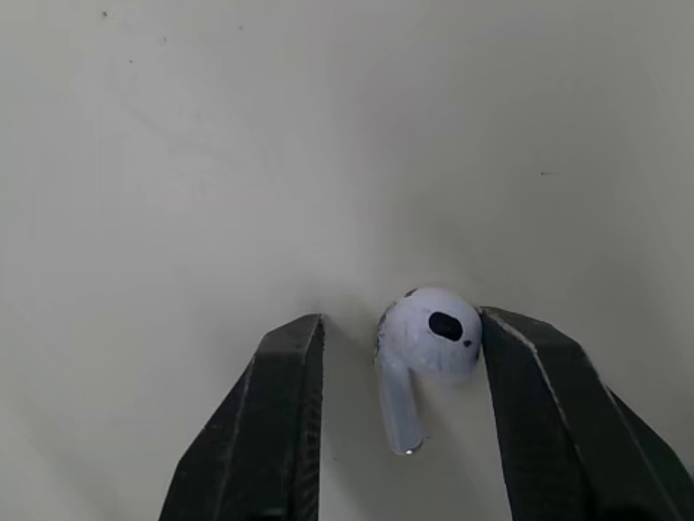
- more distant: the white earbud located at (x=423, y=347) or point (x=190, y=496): The white earbud located at (x=423, y=347)
